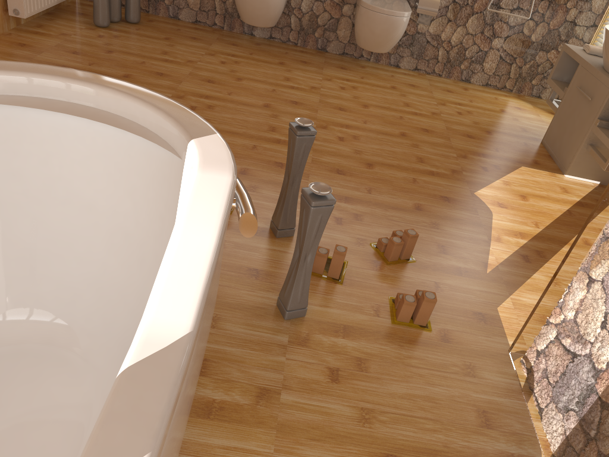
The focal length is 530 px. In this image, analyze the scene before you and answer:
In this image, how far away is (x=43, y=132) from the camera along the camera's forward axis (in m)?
1.29

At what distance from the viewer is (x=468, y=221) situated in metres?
2.46

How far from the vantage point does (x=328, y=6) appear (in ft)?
13.2

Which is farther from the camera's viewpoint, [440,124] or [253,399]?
[440,124]

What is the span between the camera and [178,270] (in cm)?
87

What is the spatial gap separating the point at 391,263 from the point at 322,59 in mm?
2487

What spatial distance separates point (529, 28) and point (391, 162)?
2.09 meters

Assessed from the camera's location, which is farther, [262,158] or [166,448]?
[262,158]

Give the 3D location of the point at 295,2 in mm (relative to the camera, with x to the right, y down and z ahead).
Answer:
(-71, -1731, 4035)

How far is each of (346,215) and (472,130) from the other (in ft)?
5.19

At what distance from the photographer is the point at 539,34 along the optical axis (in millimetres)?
4041

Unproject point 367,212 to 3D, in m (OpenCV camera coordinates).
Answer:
(0.28, -0.07, 2.36)

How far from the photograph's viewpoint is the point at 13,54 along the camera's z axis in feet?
9.92

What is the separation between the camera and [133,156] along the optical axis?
128cm

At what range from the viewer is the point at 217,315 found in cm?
167

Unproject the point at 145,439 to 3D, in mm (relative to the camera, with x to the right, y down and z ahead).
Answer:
(-197, 262, 655)

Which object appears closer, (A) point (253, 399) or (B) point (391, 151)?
(A) point (253, 399)

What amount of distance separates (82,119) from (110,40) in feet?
8.43

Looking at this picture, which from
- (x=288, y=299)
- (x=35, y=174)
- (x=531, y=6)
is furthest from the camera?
(x=531, y=6)

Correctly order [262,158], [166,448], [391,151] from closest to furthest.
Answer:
[166,448] < [262,158] < [391,151]

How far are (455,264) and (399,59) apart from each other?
256 cm

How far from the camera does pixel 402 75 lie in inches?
163

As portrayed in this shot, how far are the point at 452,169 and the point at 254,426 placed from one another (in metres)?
1.98
